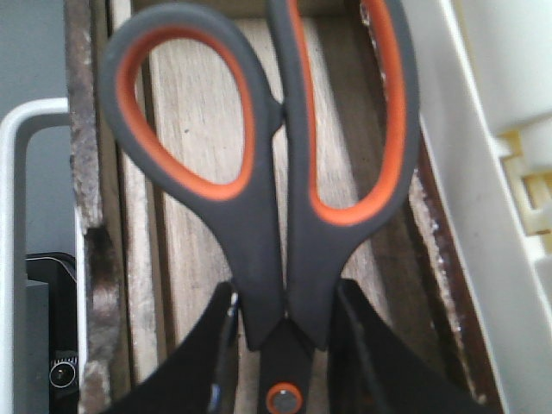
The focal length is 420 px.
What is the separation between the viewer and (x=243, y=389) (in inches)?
6.16

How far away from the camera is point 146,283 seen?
16.3 cm

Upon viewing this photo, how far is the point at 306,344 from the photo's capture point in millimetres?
118

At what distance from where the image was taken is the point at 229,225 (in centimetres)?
10.9

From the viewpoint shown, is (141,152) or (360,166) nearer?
(141,152)

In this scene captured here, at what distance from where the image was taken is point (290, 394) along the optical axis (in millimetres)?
120

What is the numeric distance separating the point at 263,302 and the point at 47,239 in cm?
121.9

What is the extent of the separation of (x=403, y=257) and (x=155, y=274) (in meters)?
0.125

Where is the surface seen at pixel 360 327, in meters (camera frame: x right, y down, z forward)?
(0.017, 0.027, 0.088)

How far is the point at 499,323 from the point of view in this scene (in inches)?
5.05

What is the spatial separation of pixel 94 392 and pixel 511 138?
0.143 m

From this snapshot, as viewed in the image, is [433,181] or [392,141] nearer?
[392,141]

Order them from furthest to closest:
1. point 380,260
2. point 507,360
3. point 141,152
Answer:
point 380,260, point 507,360, point 141,152

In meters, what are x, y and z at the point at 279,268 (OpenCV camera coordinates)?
(0.000, 0.019, 0.115)

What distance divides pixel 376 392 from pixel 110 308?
0.110 meters

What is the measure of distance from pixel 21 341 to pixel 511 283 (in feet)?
0.545

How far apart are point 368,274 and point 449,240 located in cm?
8.1

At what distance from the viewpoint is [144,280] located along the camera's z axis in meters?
0.163

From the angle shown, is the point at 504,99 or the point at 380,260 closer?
the point at 504,99

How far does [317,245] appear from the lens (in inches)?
4.48

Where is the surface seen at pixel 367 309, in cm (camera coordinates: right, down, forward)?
(2.0, 2.5, 9.6)

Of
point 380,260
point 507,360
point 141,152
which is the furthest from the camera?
point 380,260

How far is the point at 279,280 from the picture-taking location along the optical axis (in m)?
0.115
